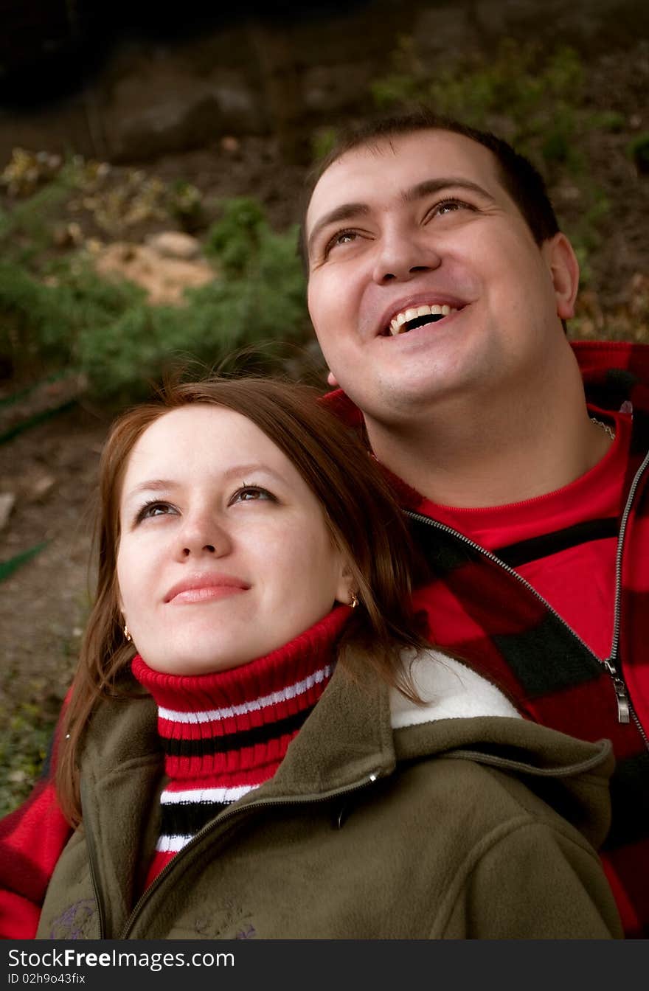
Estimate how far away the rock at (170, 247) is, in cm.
710.5
